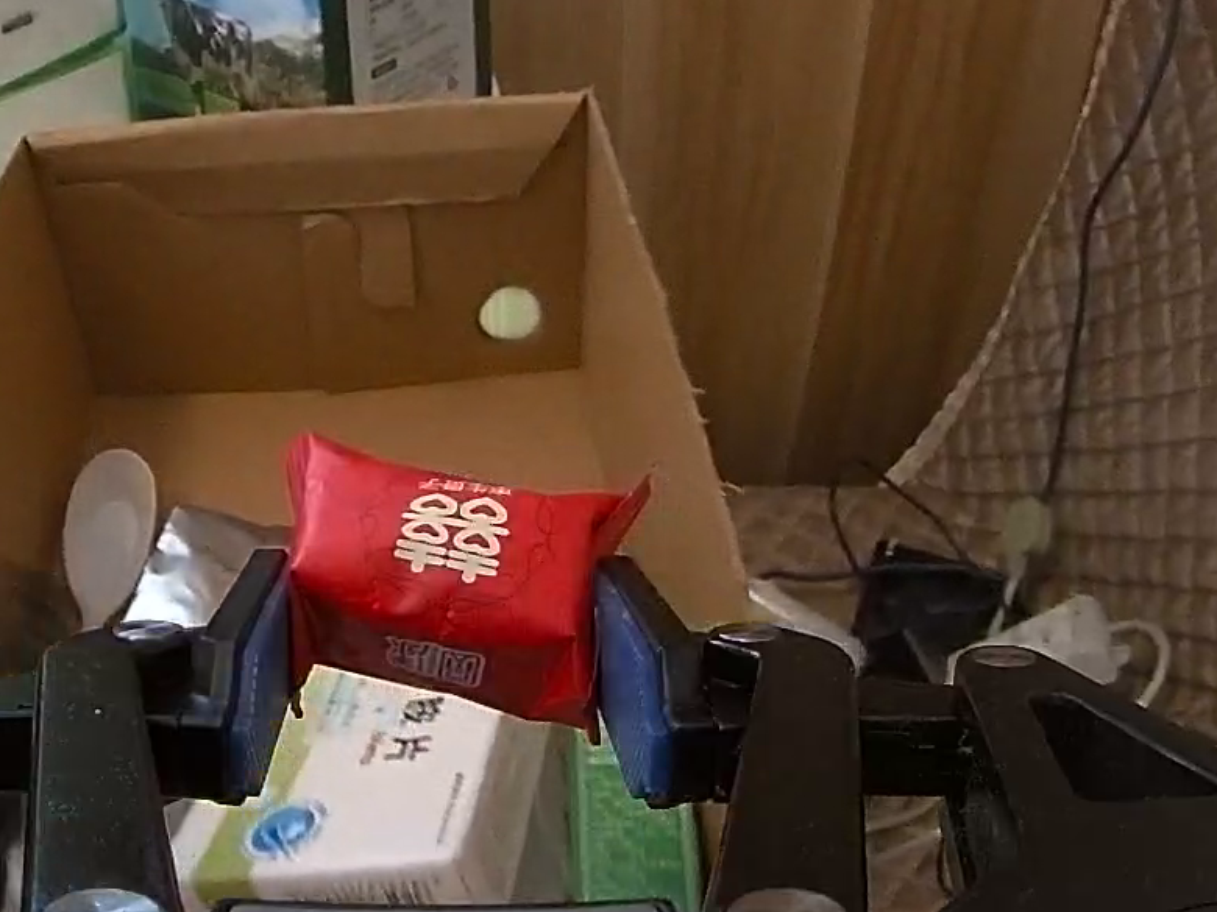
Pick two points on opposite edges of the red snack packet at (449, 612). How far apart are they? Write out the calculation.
True size: about 2.5 cm
Edge pixels: (440, 686), (467, 479)
Size in pixels = sqrt((467 - 440)^2 + (686 - 479)^2) = 209 px
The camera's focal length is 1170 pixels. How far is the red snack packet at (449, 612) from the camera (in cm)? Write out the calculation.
Depth = focal length * true size / size in pixels = 1170 * 2.5 / 209 = 14.0 cm
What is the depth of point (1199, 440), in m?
0.566
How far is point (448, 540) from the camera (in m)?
0.134
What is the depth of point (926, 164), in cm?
80.9
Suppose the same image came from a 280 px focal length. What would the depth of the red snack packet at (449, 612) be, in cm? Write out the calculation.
Depth = focal length * true size / size in pixels = 280 * 2.5 / 209 = 3.3 cm
